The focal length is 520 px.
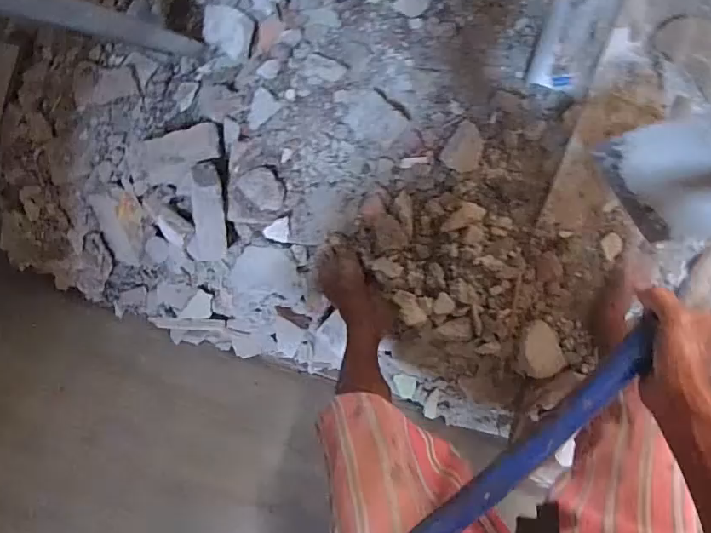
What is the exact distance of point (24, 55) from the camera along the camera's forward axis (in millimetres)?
958

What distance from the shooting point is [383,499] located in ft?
1.798

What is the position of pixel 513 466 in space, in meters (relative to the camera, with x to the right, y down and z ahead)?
(0.125, 0.164, 0.392)

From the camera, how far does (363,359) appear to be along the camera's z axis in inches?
35.31

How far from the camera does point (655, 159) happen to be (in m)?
0.549

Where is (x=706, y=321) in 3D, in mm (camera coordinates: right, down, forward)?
(284, 42, 355)

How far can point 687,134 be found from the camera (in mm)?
488

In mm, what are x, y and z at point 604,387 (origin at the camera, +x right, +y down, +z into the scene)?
(204, 100, 389)

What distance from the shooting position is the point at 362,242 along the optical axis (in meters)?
0.981

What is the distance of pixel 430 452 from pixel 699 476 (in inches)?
16.71

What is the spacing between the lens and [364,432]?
0.631 meters

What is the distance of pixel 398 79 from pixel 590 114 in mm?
361

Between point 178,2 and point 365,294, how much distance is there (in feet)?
2.359

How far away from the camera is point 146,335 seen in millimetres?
1125

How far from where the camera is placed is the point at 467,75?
96.6 centimetres

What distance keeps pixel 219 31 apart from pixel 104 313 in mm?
679
